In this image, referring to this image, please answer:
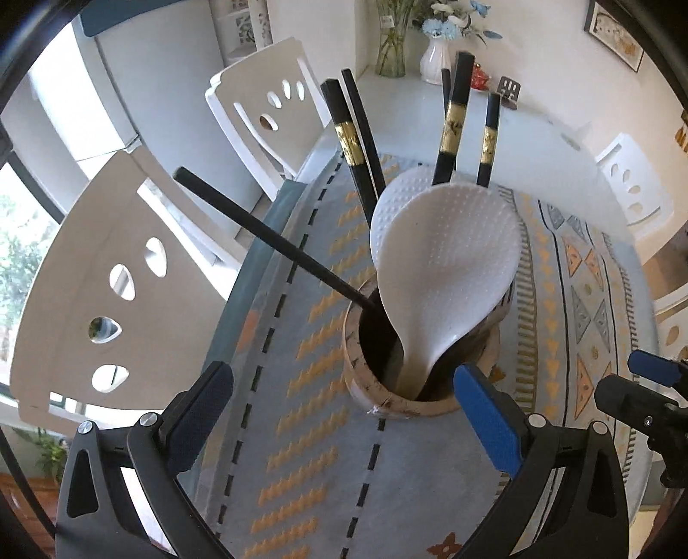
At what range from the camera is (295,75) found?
0.476 metres

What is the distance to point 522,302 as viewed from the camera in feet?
0.892

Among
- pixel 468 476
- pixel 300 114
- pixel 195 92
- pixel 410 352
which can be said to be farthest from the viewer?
pixel 195 92

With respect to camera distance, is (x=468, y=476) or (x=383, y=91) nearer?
(x=468, y=476)

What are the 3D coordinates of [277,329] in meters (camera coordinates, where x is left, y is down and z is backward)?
(0.066, 0.042, -0.267)

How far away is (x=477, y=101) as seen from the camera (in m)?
0.549

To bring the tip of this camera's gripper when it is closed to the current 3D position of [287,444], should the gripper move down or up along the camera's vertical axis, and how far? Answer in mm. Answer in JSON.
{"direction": "down", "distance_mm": 113}

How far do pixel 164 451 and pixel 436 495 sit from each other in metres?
0.248

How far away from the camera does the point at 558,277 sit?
11.18 inches

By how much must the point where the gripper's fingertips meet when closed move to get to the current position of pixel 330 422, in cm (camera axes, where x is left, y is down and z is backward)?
(0.9, 9.0, -9.7)

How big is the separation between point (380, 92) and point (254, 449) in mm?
768

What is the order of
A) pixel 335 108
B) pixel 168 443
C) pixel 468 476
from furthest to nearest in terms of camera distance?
pixel 468 476
pixel 335 108
pixel 168 443

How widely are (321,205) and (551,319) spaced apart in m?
0.339

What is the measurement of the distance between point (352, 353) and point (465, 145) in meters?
0.500

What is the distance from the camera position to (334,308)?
27.5cm

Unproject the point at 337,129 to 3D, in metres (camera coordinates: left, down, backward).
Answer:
(0.001, -0.070, -0.102)

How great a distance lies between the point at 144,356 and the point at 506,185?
0.634 meters

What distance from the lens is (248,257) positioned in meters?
0.310

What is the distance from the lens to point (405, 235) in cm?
10.1

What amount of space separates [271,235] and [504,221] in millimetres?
88

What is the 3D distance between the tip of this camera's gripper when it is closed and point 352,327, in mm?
19

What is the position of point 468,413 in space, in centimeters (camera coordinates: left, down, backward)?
(-5.2, 5.1, -9.1)

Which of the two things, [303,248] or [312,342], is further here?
[303,248]

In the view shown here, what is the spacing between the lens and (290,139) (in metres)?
0.504

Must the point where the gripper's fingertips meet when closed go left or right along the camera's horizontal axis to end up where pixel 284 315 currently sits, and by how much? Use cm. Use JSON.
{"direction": "left", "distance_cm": 5.9}

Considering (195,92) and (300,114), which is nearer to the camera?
(300,114)

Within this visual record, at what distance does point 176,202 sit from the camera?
12.22 inches
